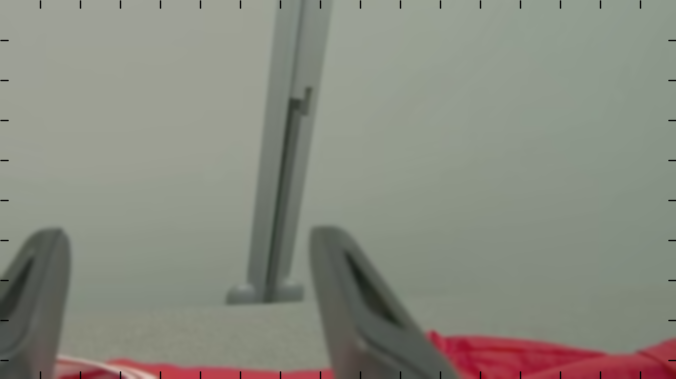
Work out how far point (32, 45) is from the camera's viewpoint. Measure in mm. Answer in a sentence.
Point (32, 45) sits 568 mm from the camera.
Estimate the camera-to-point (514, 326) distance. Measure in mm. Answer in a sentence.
The distance from the camera to point (514, 326) is 538 mm.
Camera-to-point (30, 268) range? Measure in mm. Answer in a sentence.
Point (30, 268) has a depth from the camera of 87 mm.
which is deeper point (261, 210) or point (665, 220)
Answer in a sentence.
As for point (261, 210) and point (665, 220), the farther away is point (665, 220).
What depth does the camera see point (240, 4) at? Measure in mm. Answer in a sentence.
The depth of point (240, 4) is 650 mm.
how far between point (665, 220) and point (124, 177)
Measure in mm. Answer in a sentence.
The direct distance between point (665, 220) and point (124, 177) works out to 799 mm.
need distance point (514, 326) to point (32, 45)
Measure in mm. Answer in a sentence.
The real-world distance between point (514, 326) and point (32, 45) is approximately 511 mm.
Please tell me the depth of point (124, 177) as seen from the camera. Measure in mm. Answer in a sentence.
Point (124, 177) is at a depth of 662 mm.
